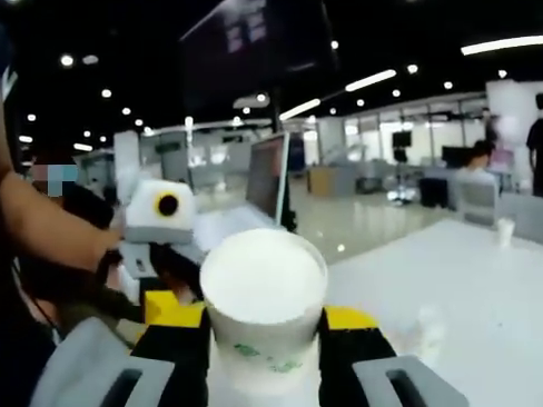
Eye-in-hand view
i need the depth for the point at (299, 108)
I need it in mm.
5519
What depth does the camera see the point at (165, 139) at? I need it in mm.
5825
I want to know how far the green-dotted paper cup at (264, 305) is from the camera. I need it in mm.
82
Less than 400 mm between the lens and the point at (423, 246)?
no
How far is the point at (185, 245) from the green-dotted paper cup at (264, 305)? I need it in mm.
183
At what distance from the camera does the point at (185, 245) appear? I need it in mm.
241
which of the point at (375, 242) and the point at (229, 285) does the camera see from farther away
point at (375, 242)
